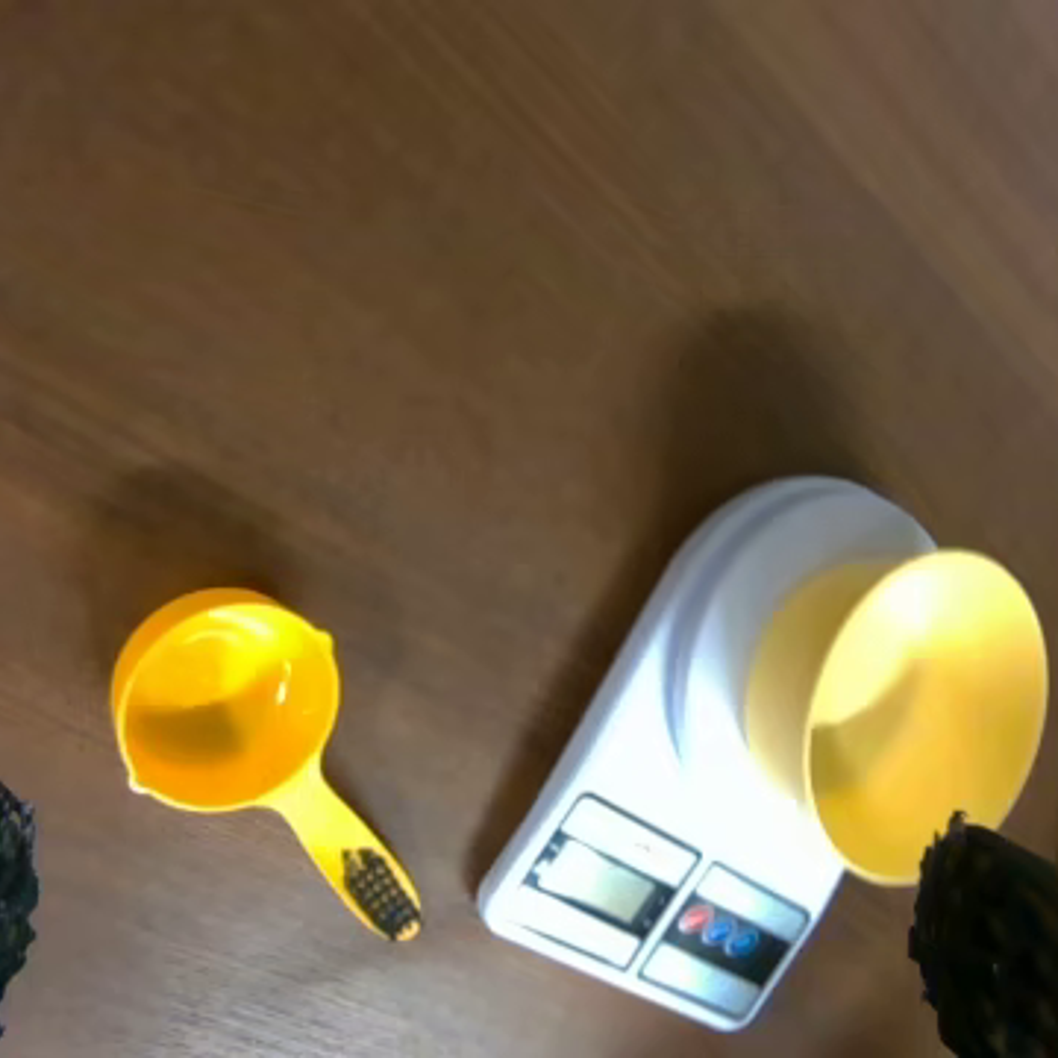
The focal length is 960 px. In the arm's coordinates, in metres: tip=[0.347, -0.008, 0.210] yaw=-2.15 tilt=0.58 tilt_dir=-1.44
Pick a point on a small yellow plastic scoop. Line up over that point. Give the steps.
Small yellow plastic scoop: pixel (227, 677)
Where the gripper would land: (161, 576)
Gap right in the picture ≈ 0.020 m
Gap up in the picture ≈ -0.032 m
Picture right, in the arm's axes = (cos(yaw), sin(yaw)) = (cos(-2.15), sin(-2.15)) = (-0.547, -0.837)
Picture up, in the arm's axes = (-sin(yaw), cos(yaw)) = (0.837, -0.547)
Move = gap right * picture right + gap up * picture up = 0.020 * (-0.547, -0.837) + (-0.032) * (0.837, -0.547) = (-0.038, 0.001) m
New position = tip + move = (0.347, -0.008) + (-0.038, 0.001) = (0.309, -0.007) m
Length of the move = sqrt((-0.038)^2 + 0.001^2) = 0.038 m
Already lined up (within 0.02 m)? 0.038 >= 0.02, so no
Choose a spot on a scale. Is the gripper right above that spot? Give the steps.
Scale: pixel (662, 877)
Where the gripper would land: (161, 576)
Gap right in the picture ≈ 0.182 m
Gap up in the picture ≈ -0.125 m
Picture right, in the arm's axes = (cos(yaw), sin(yaw)) = (cos(-2.15), sin(-2.15)) = (-0.547, -0.837)
Picture up, in the arm's axes = (-sin(yaw), cos(yaw)) = (0.837, -0.547)
Move = gap right * picture right + gap up * picture up = 0.182 * (-0.547, -0.837) + (-0.125) * (0.837, -0.547) = (-0.204, -0.084) m
New position = tip + move = (0.347, -0.008) + (-0.204, -0.084) = (0.143, -0.092) m
Length of the move = sqrt((-0.204)^2 + (-0.084)^2) = 0.221 m
Lined up (within 0.02 m)? 0.221 >= 0.02, so no
